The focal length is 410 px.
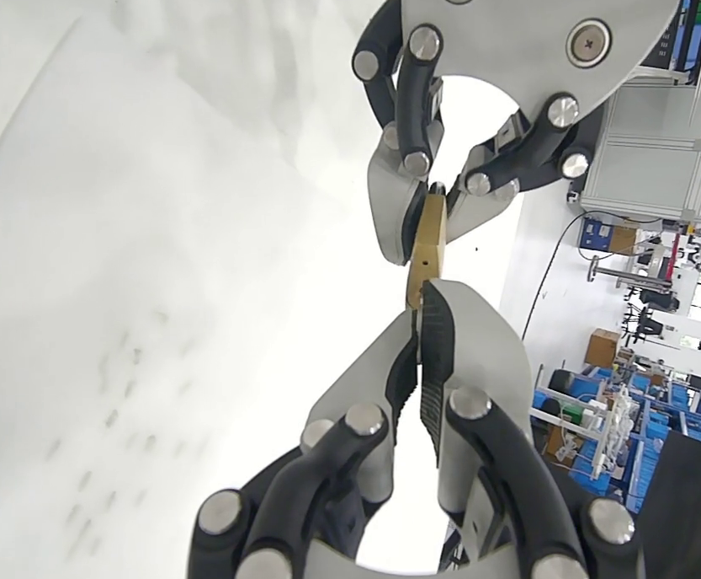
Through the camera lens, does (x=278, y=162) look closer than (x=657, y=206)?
Yes

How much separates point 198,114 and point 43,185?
2.65 inches

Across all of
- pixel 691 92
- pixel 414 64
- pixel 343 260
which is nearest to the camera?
pixel 414 64

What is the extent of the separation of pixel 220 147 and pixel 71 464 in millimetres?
157

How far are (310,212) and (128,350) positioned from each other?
11.8 cm

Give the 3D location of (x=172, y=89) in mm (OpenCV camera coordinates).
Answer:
(-73, -83, 173)

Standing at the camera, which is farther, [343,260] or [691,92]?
[691,92]

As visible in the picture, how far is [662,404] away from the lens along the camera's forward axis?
15.662ft

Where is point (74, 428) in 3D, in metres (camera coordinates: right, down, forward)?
(-0.118, 0.059, 0.176)

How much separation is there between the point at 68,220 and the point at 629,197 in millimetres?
3432

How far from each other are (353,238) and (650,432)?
5039mm

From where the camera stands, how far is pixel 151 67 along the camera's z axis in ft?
0.543

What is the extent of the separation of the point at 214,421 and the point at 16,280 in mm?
116

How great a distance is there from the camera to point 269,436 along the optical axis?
0.258 meters

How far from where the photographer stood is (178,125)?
7.01 inches

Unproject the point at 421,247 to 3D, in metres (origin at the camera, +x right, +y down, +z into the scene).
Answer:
(0.027, -0.016, 0.144)

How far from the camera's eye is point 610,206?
2.826 m

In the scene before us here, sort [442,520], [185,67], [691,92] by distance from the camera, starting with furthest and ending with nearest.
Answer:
[691,92] → [442,520] → [185,67]

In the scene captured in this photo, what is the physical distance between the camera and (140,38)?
0.160m

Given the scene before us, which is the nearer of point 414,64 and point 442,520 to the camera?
point 414,64

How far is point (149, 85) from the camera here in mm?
167

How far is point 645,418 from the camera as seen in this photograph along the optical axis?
4.112m

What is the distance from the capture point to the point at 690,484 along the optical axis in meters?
1.621
